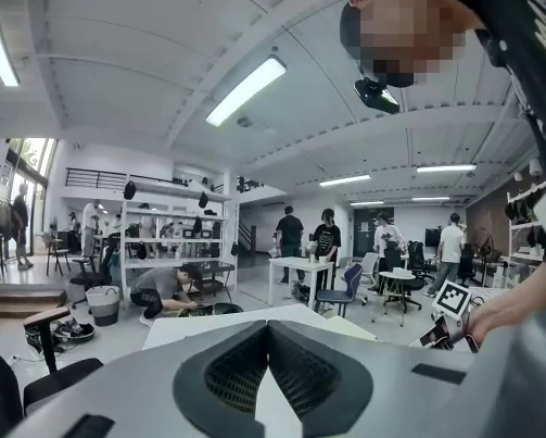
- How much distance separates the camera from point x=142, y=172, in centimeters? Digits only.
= 620.5
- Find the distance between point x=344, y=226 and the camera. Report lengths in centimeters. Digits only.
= 543.2
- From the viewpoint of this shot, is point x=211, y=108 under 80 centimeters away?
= No.
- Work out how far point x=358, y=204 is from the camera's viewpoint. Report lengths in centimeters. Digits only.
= 565.8
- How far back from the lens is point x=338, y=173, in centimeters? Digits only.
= 424.3
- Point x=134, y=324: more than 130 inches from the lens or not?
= No.
